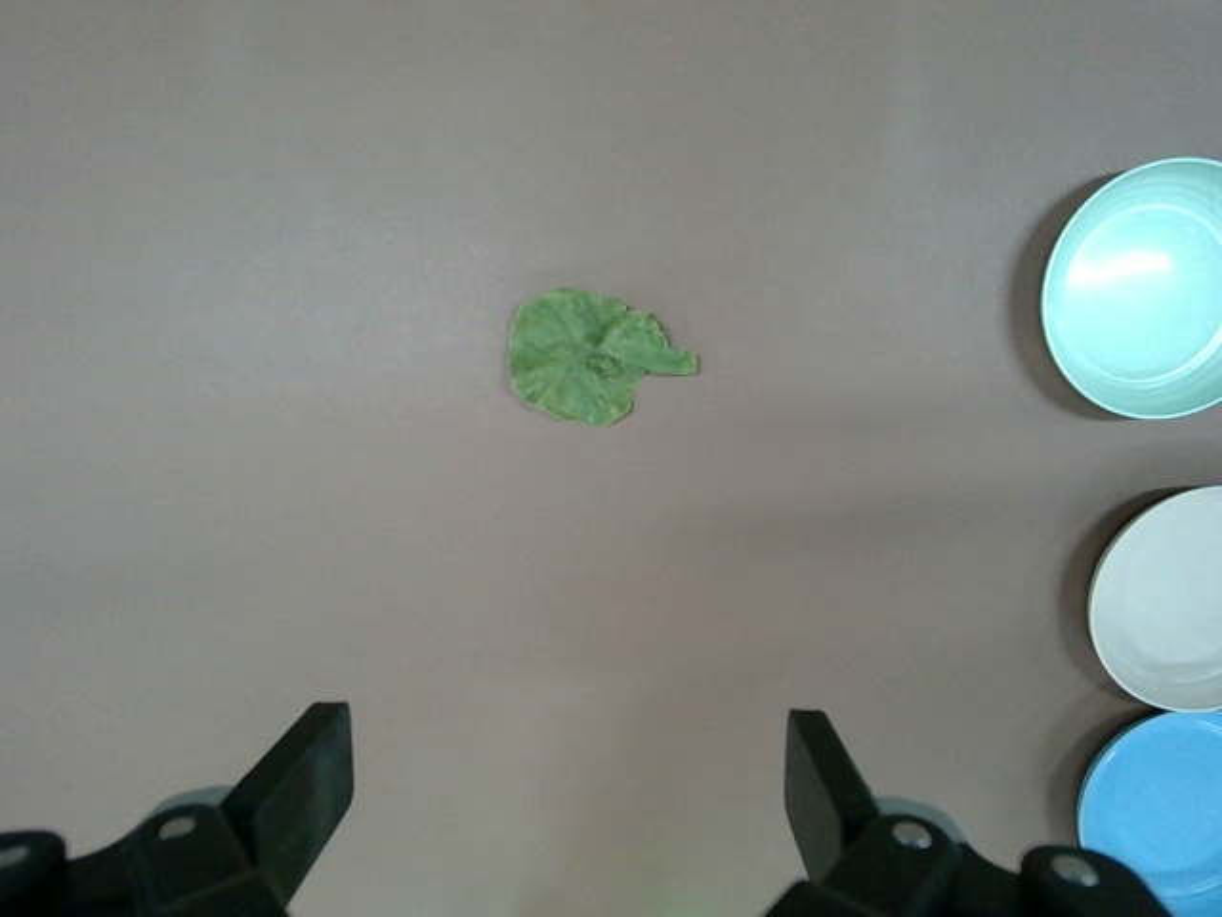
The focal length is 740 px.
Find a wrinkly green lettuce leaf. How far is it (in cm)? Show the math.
Position in the image: (583, 348)
Edge pixels: (580, 421), (619, 303)
Size in pixels = √((619 − 580)² + (421 − 303)²) = 124 px
Actual size ≈ 9.9 cm
Distance from the camera = focal length × actual size ÷ size in pixels = 740 × 9.9 ÷ 124 = 59.1 cm
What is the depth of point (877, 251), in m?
0.585
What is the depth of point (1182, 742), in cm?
64.3
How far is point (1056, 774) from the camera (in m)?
0.659
